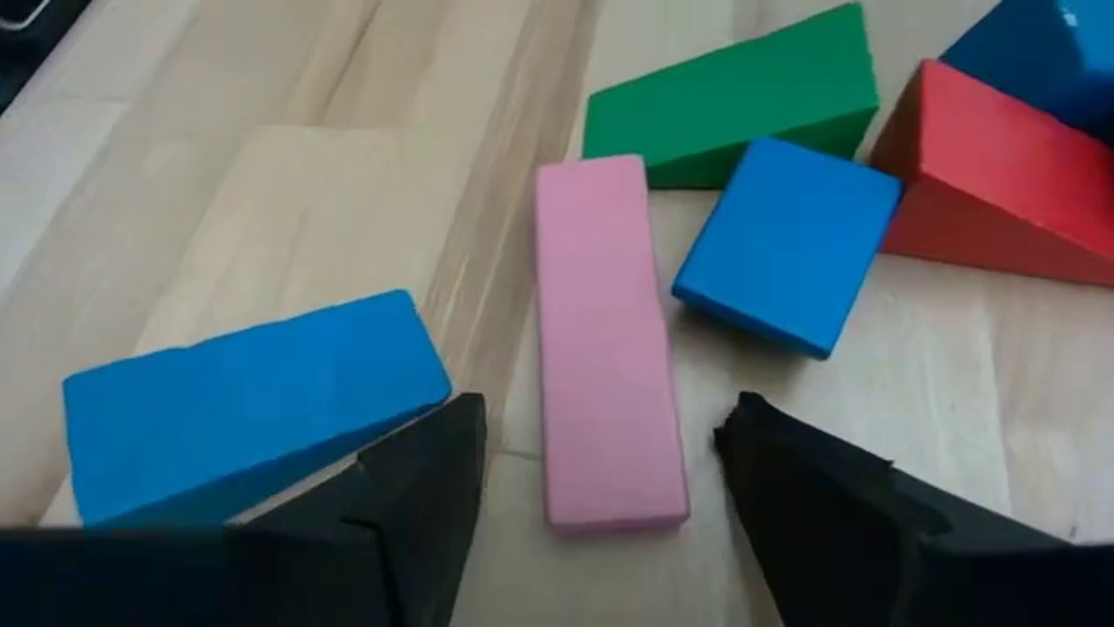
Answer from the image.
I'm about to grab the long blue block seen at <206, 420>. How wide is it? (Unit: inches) 1.3 inches, roughly.
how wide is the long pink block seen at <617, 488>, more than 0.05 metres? No
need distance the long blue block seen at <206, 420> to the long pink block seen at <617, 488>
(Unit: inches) About 3.0 inches, straight-line.
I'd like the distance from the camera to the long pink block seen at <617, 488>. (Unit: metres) Approximately 0.096 metres.
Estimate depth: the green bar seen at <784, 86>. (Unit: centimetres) Maybe 11.8 centimetres.
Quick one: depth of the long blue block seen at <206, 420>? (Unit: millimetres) Approximately 104 millimetres.
